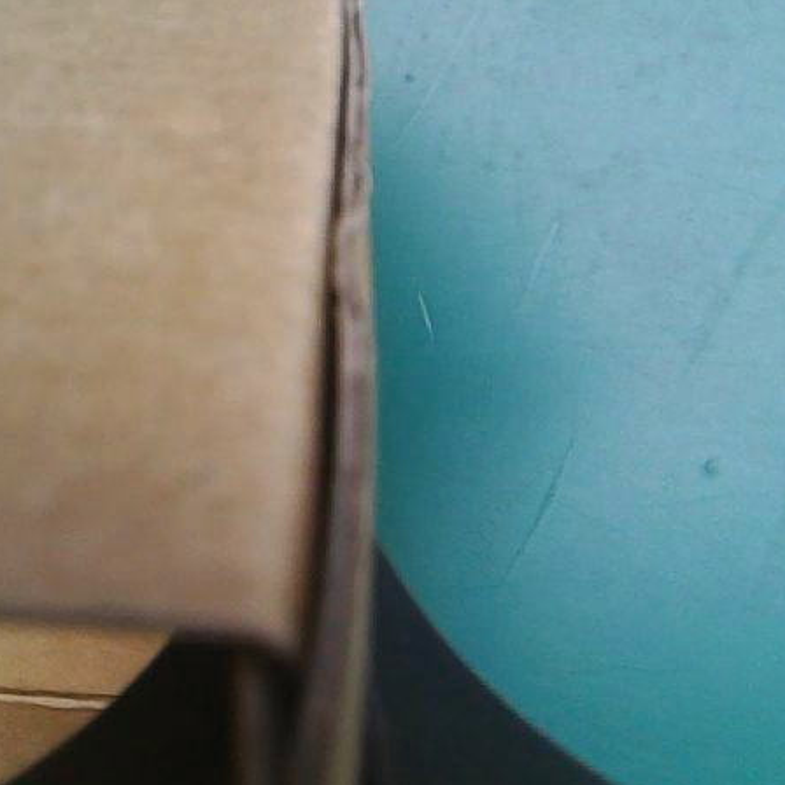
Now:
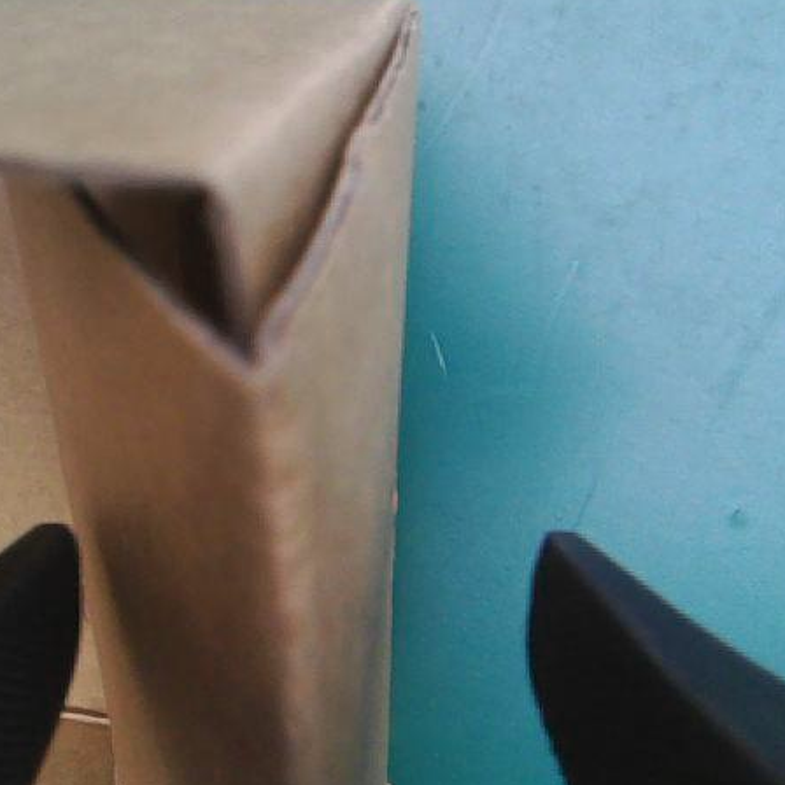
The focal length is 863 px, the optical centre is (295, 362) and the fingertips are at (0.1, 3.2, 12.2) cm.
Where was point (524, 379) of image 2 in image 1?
[505, 337]
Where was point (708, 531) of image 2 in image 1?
[682, 481]
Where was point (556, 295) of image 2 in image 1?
[536, 257]
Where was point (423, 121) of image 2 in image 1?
[410, 94]
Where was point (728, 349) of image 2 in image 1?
[699, 305]
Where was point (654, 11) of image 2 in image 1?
out of view
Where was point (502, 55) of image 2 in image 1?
[484, 29]
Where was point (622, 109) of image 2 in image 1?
[597, 79]
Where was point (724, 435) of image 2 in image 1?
[696, 388]
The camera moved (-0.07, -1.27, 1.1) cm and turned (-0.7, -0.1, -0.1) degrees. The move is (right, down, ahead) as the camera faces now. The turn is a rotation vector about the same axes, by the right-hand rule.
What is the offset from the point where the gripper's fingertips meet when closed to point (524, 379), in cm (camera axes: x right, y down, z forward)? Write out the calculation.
Same point in image 1: (505, 337)
Lens distortion: small
With the camera's turn undone = (505, 337) rotated by (0.7, 0.1, 0.1) degrees = (507, 327)
Disparity in y = 327 - 379 = -52 px
Pixels from centre = 327 - 362 = -35 px
Depth = (focal length * move down - pixels from centre * move ahead) / disparity = (863 * (-1.27) - (-35) * 1.1) / (-52) = (-1096.01 - (-38.5)) / (-52) = -1057.51 / (-52) = 20.3 cm
Right of the camera = (x - centre x) * depth / focal length = (524 - 295) * 20.3 / 863 = 5.4 cm
Down from the camera = (y - centre y) * depth / focal length = (379 - 362) * 20.3 / 863 = 0.4 cm
Offset = (right, down, depth) - fingertips = (5.4, 0.4, 20.3) - (0.1, 3.2, 12.2) = (5.3, -2.8, 8.1) cm
Between the fingers? no
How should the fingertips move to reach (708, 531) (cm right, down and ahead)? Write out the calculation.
Same point in image 1: (682, 481)
Lens distortion: small
With the camera's turn undone = (682, 481) rotated by (0.7, 0.1, 0.1) degrees = (683, 471)
Disparity in y = 471 - 531 = -60 px
Pixels from centre = 471 - 362 = 109 px
Depth = (focal length * move down - pixels from centre * move ahead) / disparity = (863 * (-1.27) - 109 * 1.1) / (-60) = (-1096.01 - 119.9) / (-60) = -1215.91 / (-60) = 20.3 cm
Right of the camera = (x - centre x) * depth / focal length = (708 - 295) * 20.3 / 863 = 9.7 cm
Down from the camera = (y - centre y) * depth / focal length = (531 - 362) * 20.3 / 863 = 4.0 cm
Offset = (right, down, depth) - fingertips = (9.7, 4.0, 20.3) - (0.1, 3.2, 12.2) = (9.6, 0.8, 8.1) cm
Between the fingers? no
